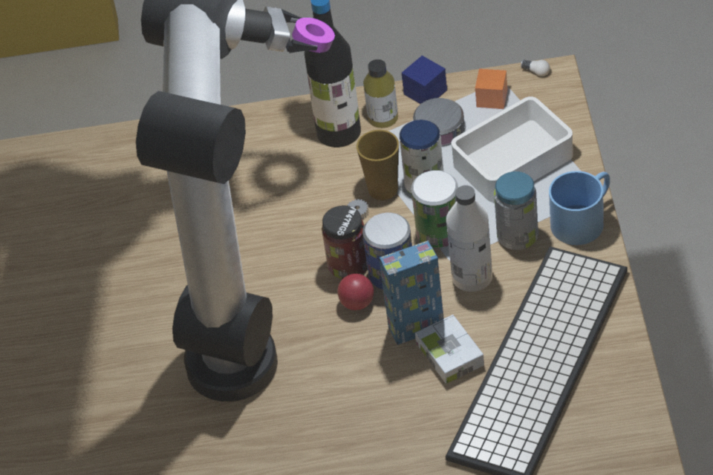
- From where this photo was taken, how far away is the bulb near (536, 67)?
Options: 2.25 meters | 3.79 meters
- 3.79 meters
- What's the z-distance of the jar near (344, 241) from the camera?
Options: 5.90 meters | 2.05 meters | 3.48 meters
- 3.48 meters
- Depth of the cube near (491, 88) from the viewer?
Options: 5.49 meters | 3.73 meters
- 3.73 meters
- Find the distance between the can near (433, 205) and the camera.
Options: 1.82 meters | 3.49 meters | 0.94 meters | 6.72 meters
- 3.49 meters
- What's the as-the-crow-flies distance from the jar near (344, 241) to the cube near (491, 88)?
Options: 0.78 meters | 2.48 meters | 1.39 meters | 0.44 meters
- 0.44 meters
